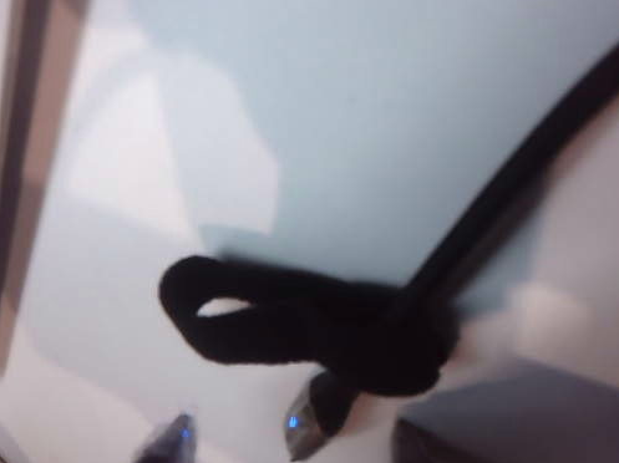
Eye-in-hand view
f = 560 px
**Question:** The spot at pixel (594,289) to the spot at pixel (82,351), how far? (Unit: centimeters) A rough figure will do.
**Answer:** Around 13 cm.

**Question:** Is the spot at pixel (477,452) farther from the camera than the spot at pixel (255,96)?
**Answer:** yes

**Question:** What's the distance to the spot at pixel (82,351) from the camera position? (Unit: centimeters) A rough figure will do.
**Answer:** Close to 16 cm.

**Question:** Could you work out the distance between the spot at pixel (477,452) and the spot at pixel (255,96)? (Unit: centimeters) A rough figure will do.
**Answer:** They're about 7 cm apart.

